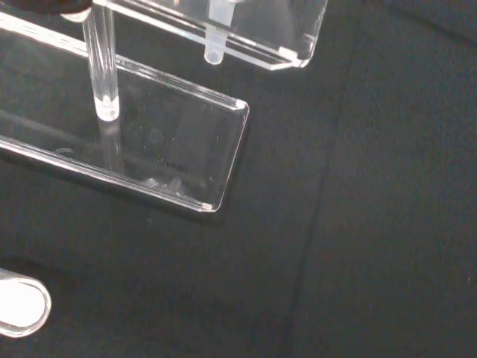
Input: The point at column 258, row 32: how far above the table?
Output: Roughly 18.5 centimetres
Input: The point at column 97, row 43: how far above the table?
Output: Roughly 9.7 centimetres
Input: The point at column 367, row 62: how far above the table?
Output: Roughly 0.0 centimetres
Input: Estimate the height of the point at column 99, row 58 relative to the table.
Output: Roughly 8.2 centimetres
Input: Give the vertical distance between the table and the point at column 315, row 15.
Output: Roughly 18.6 centimetres
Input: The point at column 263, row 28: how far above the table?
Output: Roughly 18.5 centimetres
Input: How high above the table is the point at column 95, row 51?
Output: Roughly 9.0 centimetres
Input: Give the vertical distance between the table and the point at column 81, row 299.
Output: Roughly 0.0 centimetres
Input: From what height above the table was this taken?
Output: Roughly 32.0 centimetres
